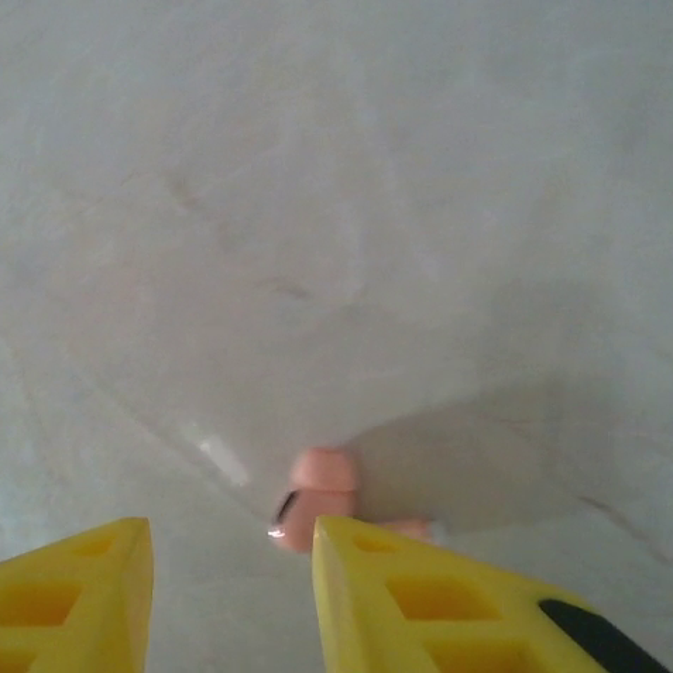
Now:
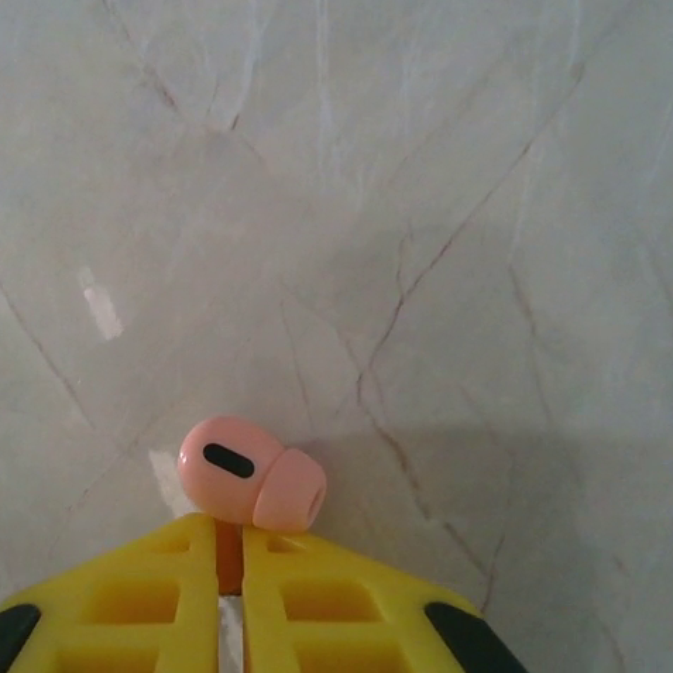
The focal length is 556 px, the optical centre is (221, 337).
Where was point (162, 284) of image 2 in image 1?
[344, 432]
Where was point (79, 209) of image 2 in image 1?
[256, 395]
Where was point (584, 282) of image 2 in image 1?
out of view
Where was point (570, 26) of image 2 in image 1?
[595, 144]
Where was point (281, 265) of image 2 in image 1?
[438, 388]
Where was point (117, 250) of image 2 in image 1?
[298, 417]
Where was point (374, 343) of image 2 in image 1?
[544, 426]
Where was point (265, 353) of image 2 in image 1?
[453, 462]
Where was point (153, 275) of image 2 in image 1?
[334, 428]
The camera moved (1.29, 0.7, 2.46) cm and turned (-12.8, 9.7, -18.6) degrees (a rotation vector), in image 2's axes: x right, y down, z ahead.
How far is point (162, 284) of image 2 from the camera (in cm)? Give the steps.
Match in image 1: (344, 432)
Lens distortion: small
Corrected for the turn = (344, 432) rotated by (12.8, -9.7, 18.6) degrees = (232, 326)
Parallax in x = 232 - 162 = 70 px
Pixels from centre = 232 - 221 = 11 px
Depth = (focal length * move right - pixels from centre * move ahead) / parallax = (556 * 1.29 - 11 * 2.46) / 70 = (717.24 - 27.06) / 70 = 690.18 / 70 = 9.9 cm
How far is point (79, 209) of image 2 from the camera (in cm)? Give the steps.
Match in image 1: (256, 395)
Lens distortion: small
Corrected for the turn = (256, 395) rotated by (12.8, -9.7, 18.6) degrees = (163, 265)
Parallax in x = 163 - 79 = 84 px
Pixels from centre = 163 - 221 = -58 px
Depth = (focal length * move right - pixels from centre * move ahead) / parallax = (556 * 1.29 - (-58) * 2.46) / 84 = (717.24 - (-142.68)) / 84 = 859.92 / 84 = 10.2 cm
